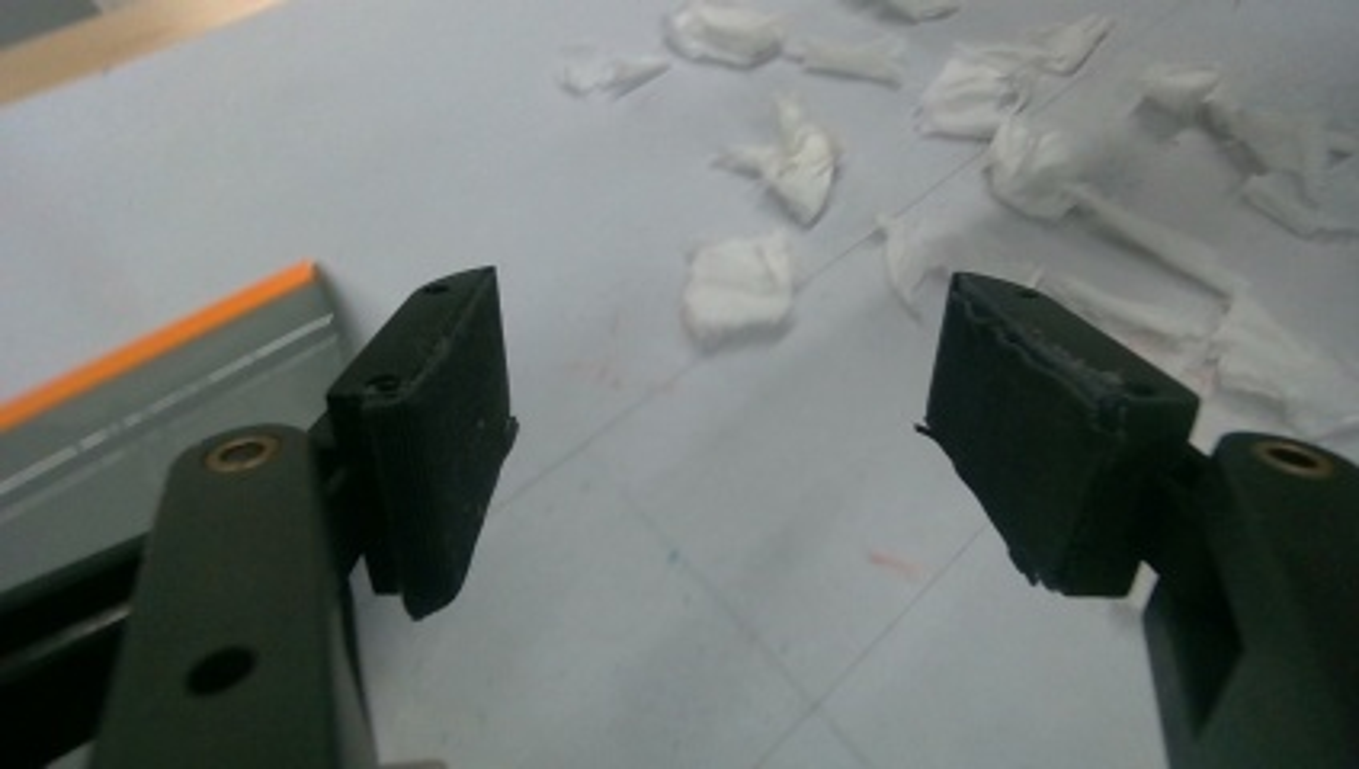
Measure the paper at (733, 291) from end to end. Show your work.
Physical size ≈ 3.6 cm
Opposite edges: (684, 298), (792, 283)
Apparent size = sqrt((792 - 684)^2 + (298 - 283)^2) = 109 px
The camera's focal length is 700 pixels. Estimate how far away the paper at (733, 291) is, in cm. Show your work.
Distance from the camera = focal length * physical size / apparent size = 700 * 3.6 / 109 = 23.1 cm
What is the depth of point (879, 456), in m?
0.200
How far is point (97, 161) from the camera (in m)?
0.277
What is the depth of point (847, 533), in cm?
18.8
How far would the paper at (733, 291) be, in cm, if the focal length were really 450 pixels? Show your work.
Distance from the camera = focal length * physical size / apparent size = 450 * 3.6 / 109 = 14.9 cm
